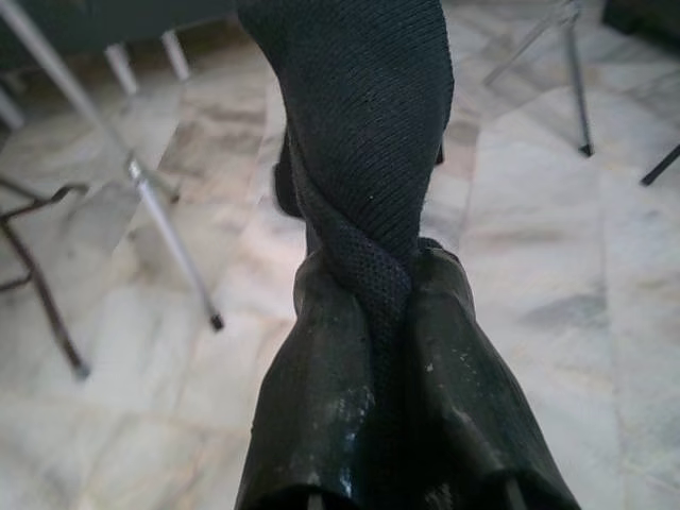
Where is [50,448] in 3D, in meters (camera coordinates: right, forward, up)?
(-0.547, 0.798, -0.360)

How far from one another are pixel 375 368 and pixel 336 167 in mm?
33

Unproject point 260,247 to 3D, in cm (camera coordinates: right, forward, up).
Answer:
(-19.1, 103.6, 2.9)

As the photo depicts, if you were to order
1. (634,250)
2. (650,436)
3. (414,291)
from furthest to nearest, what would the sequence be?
1. (634,250)
2. (650,436)
3. (414,291)

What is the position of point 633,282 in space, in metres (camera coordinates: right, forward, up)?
(0.631, 0.895, -0.049)

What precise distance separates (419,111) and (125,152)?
806 mm

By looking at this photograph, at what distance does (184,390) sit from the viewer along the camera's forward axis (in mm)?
840

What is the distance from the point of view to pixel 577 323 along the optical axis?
2.798 feet

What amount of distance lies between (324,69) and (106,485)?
91.3cm

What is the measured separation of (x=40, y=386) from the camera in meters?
0.864

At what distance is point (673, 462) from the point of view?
2.305 feet

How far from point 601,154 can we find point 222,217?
102.3cm

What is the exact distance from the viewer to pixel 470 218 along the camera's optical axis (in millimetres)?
1023

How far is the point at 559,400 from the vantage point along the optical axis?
2.543 ft

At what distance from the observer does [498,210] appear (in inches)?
40.49

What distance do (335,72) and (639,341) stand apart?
98.1 cm

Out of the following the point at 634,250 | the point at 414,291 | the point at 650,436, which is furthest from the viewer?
the point at 634,250

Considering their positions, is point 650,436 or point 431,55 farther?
point 650,436

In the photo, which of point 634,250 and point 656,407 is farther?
point 634,250

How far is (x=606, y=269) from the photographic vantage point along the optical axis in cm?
91.5

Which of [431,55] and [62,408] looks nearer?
[431,55]

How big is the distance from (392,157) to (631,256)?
3.522ft

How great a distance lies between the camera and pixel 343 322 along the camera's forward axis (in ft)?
0.202
